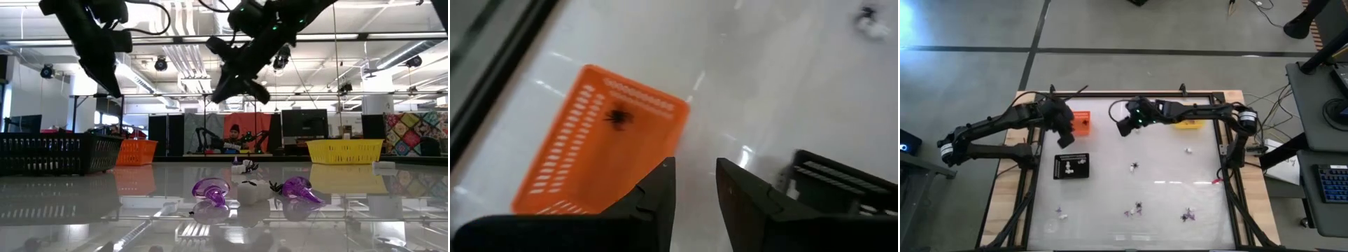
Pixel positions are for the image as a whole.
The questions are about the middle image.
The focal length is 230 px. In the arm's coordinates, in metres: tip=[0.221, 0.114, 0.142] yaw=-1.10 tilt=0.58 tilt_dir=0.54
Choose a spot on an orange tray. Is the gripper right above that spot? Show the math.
Orange tray: pixel (576, 164)
Where the gripper would land: (692, 175)
Error right in the image: about -0.128 m
Error up in the image: about 0.011 m
Image right, in the arm's axes = (cos(yaw), sin(yaw)) = (cos(-1.10), sin(-1.10)) = (0.454, -0.891)
Image up, in the arm's axes = (-sin(yaw), cos(yaw)) = (0.891, 0.454)
Move = error right * image right + error up * image up = -0.128 * (0.454, -0.891) + 0.011 * (0.891, 0.454) = (-0.048, 0.119) m
Goal = tip + move = (0.221, 0.114) + (-0.048, 0.119) = (0.173, 0.233) m
Length of the move = sqrt((-0.048)^2 + 0.119^2) = 0.128 m
Lined up (within 0.02 m)? 0.128 >= 0.02, so no
